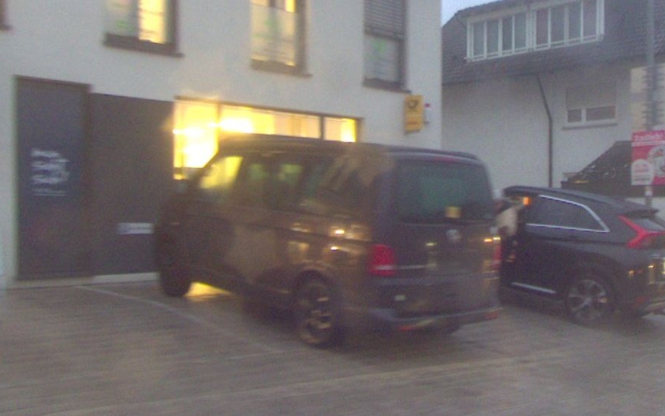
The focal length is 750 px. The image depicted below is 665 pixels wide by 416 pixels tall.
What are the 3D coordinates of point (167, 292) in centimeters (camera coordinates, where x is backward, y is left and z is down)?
(-959, 206, 103)

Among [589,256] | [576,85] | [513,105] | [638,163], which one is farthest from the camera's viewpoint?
[513,105]

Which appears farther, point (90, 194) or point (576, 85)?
point (576, 85)

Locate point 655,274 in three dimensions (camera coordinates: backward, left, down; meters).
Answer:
(-9.10, -4.04, 0.81)

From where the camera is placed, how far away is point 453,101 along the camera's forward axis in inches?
1123

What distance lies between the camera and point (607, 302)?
30.6 ft

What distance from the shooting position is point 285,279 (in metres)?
7.71

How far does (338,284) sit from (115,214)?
5318mm

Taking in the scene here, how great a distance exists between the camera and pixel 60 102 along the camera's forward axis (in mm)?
10891

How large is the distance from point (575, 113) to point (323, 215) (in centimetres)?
1969

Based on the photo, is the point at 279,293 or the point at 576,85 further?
the point at 576,85

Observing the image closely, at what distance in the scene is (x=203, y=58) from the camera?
478 inches

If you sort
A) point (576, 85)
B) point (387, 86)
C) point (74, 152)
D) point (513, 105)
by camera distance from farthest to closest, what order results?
point (513, 105) > point (576, 85) > point (387, 86) > point (74, 152)

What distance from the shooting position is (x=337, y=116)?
14475mm

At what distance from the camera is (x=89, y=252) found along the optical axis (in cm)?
1111

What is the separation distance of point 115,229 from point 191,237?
2.57 m

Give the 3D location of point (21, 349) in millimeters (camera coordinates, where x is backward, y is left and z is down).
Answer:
(-6416, 2574, 1137)

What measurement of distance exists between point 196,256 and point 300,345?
7.81ft

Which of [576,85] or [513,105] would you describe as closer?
[576,85]

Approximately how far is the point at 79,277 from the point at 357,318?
18.2 ft

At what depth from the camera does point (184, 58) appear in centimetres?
1191

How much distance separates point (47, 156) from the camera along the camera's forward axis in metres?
10.8

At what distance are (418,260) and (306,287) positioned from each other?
120 cm
